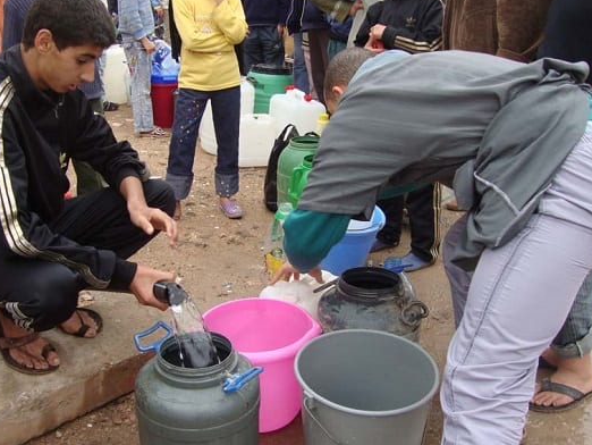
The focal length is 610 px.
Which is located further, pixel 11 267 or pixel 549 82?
pixel 11 267

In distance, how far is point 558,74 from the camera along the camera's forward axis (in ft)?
5.29

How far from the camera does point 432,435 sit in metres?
2.30

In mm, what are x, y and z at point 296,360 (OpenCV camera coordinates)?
(1, 442, 1970)

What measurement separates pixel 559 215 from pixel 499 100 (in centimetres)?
32

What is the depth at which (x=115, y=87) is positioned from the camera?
719 cm

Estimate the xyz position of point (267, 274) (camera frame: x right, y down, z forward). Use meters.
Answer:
(-0.16, 0.29, 3.45)

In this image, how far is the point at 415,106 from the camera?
157cm

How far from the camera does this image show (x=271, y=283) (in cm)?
241

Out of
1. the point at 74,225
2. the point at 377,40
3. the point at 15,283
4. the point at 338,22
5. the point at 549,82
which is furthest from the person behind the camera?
the point at 338,22

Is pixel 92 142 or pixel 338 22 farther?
pixel 338 22

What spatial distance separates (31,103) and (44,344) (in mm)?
889

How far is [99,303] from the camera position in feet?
8.78

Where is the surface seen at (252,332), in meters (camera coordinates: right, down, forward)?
(-0.18, 0.44, 2.44)

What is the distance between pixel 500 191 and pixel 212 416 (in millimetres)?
984

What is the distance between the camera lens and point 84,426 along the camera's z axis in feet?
7.43

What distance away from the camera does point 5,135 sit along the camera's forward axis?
1936mm

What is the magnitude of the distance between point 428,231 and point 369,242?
516 millimetres

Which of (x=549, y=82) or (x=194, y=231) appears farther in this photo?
(x=194, y=231)

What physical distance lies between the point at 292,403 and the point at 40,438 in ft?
3.03

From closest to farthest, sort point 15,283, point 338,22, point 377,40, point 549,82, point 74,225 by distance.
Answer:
point 549,82, point 15,283, point 74,225, point 377,40, point 338,22

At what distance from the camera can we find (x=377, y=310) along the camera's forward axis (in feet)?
7.43

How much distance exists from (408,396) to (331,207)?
0.85 m
